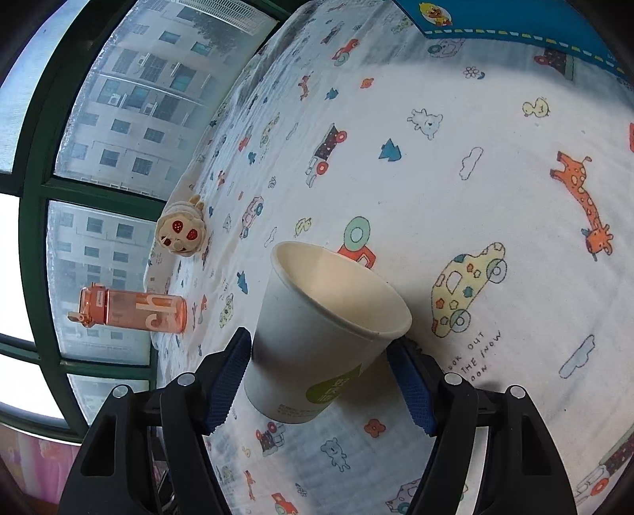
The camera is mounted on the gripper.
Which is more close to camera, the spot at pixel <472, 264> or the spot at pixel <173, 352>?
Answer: The spot at pixel <472, 264>.
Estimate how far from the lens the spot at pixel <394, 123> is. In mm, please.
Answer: 136mm.
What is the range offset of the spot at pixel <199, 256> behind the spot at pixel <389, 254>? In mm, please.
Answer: 248mm.
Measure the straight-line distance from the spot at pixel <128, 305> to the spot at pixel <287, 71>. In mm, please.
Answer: 462mm.
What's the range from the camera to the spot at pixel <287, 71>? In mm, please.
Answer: 278mm.
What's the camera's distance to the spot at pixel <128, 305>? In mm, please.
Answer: 329mm.
